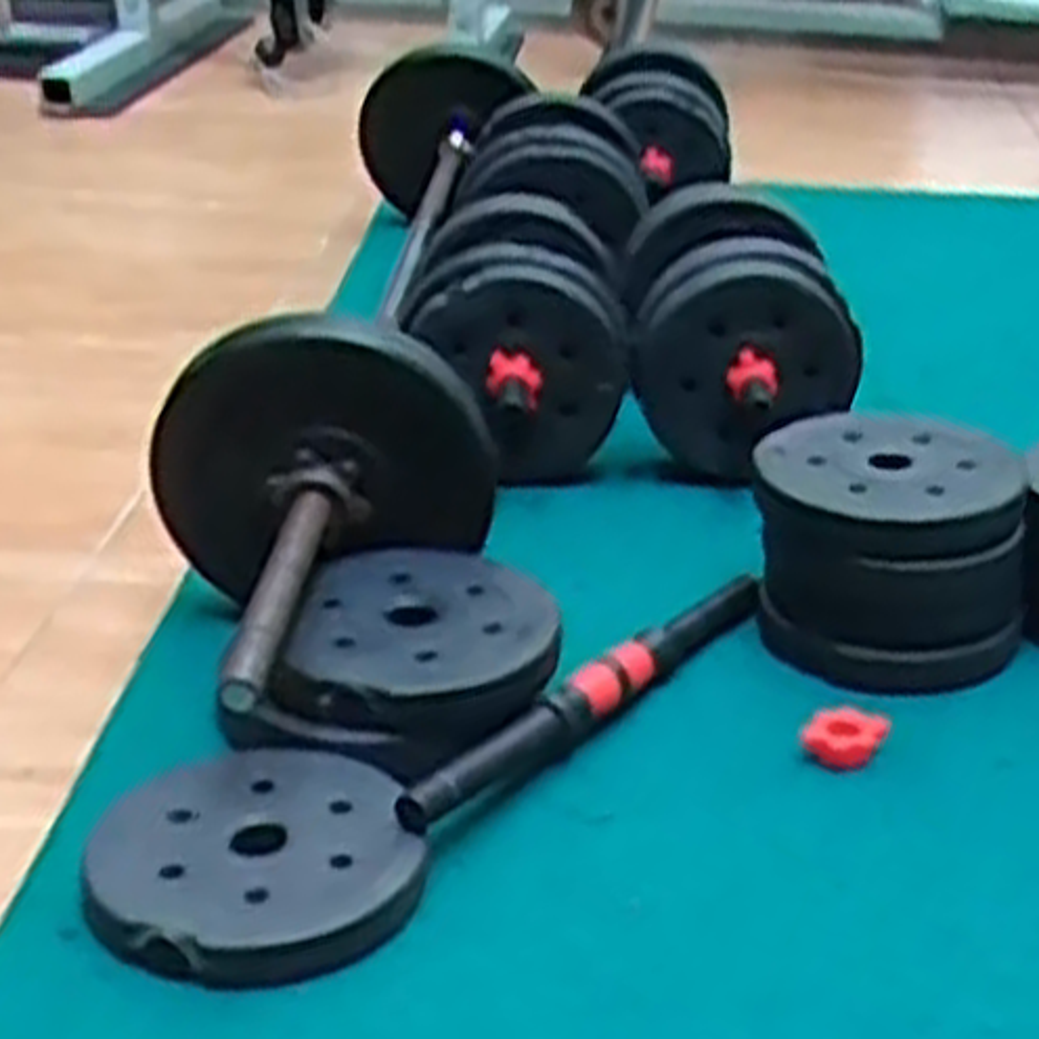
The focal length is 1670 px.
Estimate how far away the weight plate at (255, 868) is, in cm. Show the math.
Opposite edges: (81, 868), (428, 868)
Physical size ≈ 18.7 cm
Size in pixels = 428 − 81 = 347 px
Depth = focal length × physical size ÷ size in pixels = 1670 × 18.7 ÷ 347 = 90.0 cm
